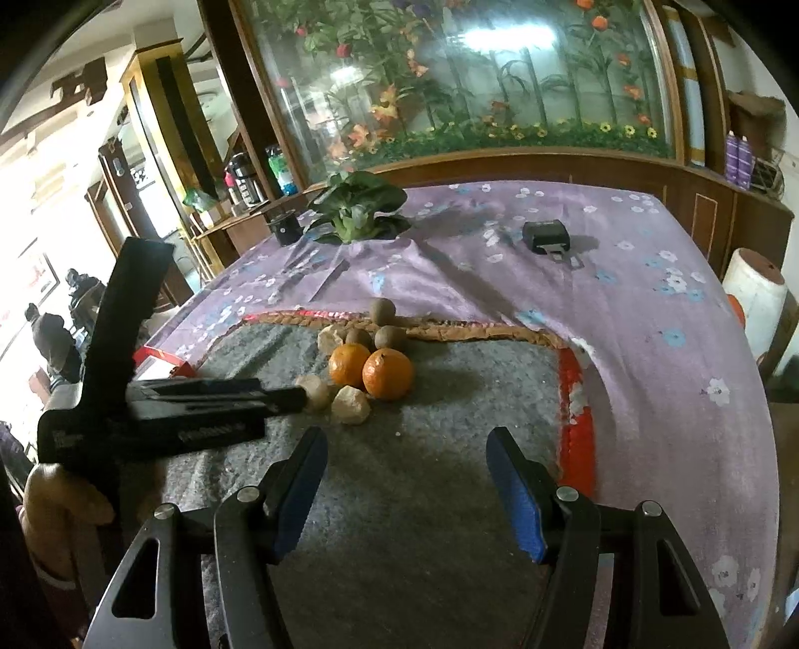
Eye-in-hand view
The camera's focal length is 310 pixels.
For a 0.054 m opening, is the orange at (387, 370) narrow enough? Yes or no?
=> yes
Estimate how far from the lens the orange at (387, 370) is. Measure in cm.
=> around 19.5 cm
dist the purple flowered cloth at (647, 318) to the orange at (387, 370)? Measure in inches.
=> around 8.6 in
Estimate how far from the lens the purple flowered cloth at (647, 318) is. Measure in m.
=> around 0.196 m
